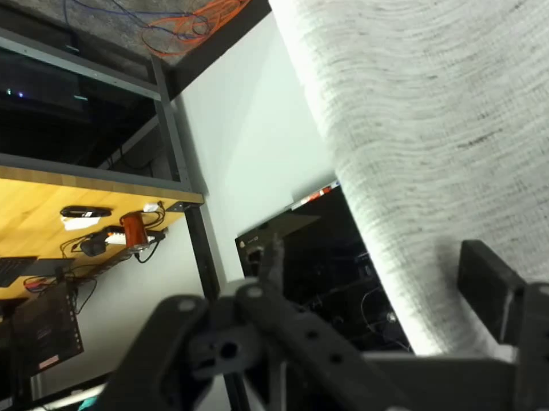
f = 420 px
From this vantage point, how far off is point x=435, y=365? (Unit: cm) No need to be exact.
9 centimetres
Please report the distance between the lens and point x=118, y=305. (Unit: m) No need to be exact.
2.12 metres
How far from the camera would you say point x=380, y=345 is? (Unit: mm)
1251 millimetres
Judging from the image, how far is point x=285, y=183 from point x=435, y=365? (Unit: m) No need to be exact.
1.53 metres
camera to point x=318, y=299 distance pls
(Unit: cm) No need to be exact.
142 centimetres
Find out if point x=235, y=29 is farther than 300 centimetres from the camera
no
